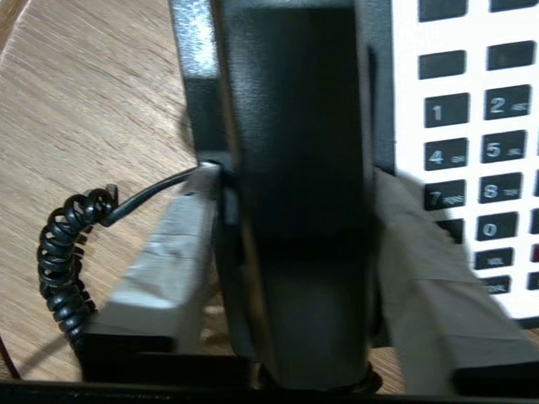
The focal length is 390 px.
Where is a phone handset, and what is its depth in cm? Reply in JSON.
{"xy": [298, 174], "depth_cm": 11.1}
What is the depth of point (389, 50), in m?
0.123
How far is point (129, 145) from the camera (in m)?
0.184
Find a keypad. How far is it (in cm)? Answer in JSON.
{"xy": [501, 150], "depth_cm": 13.3}
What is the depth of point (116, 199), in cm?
18.8
